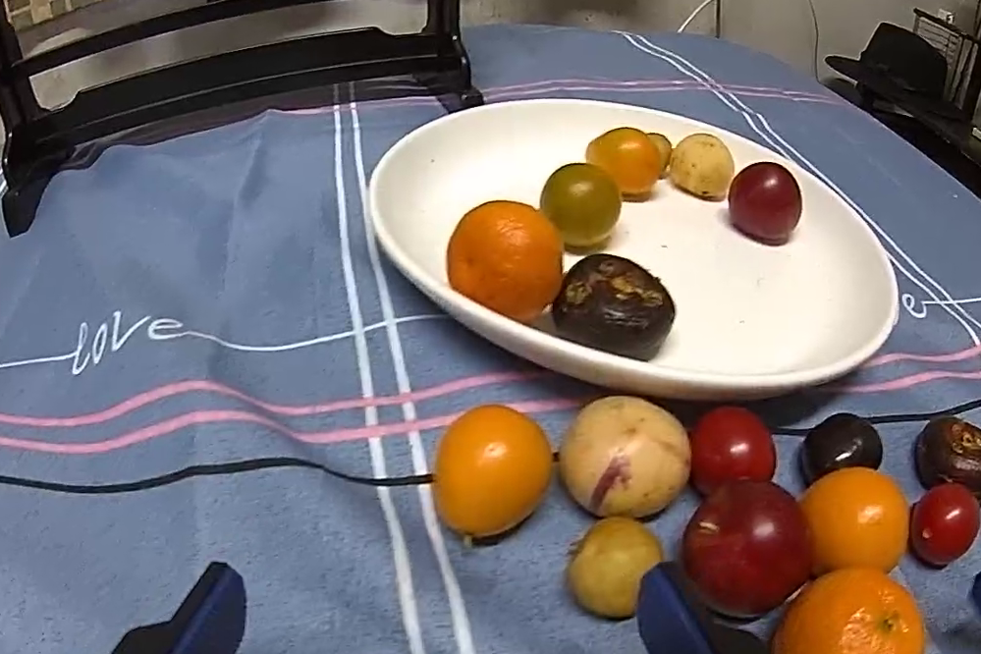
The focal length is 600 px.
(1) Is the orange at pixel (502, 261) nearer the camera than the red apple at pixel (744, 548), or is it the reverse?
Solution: the red apple
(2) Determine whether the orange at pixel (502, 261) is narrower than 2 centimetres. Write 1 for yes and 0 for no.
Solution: 0
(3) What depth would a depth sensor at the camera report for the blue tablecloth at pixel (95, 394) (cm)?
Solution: approx. 21.9 centimetres
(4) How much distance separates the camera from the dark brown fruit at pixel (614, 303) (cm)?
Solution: approx. 20.5 centimetres
